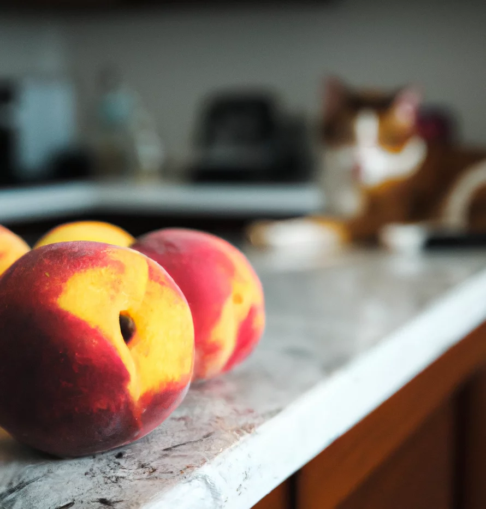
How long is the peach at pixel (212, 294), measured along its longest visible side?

2.8 inches

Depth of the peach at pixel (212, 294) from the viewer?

19.4 inches

